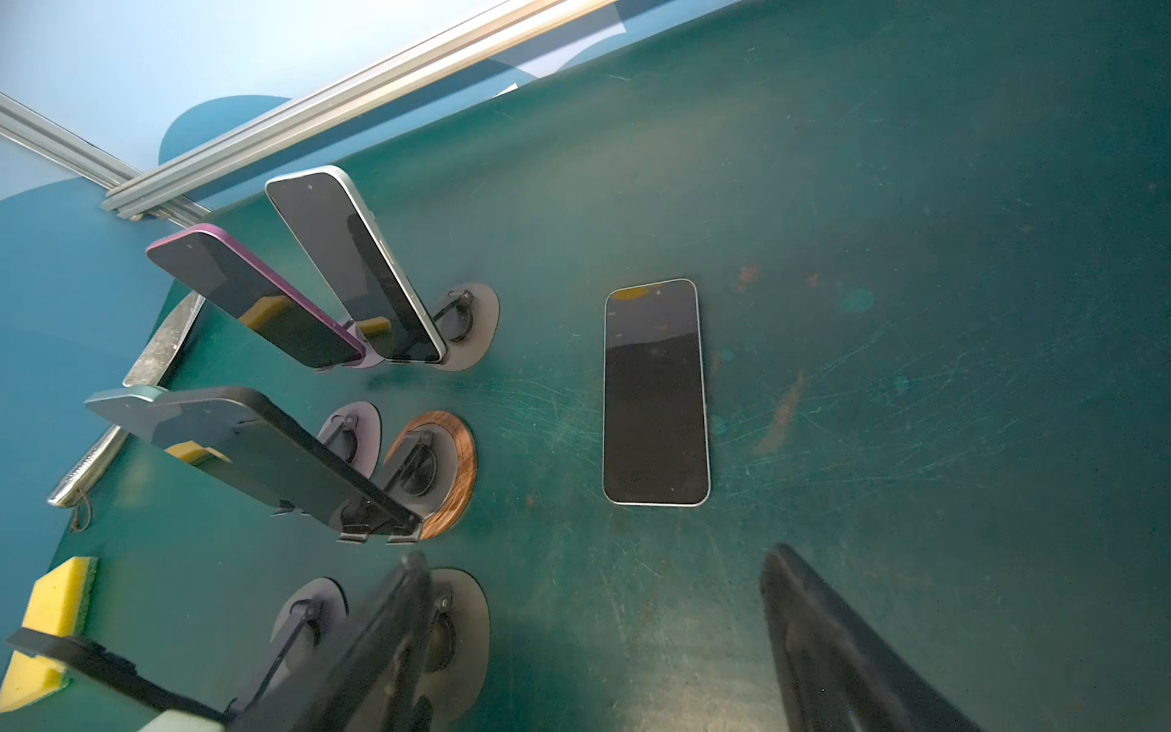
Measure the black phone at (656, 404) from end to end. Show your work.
True size ≈ 14.9 cm
Endpoints: (656, 282), (656, 504)
Apparent size = 504 − 282 = 222 px
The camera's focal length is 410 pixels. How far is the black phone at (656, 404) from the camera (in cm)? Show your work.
Depth = focal length × true size ÷ apparent size = 410 × 14.9 ÷ 222 = 27.5 cm
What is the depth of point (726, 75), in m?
0.372
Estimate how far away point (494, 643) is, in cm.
27.1
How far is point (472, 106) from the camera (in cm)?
50.8
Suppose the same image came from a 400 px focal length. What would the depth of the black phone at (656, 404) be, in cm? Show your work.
Depth = focal length × true size ÷ apparent size = 400 × 14.9 ÷ 222 = 26.8 cm
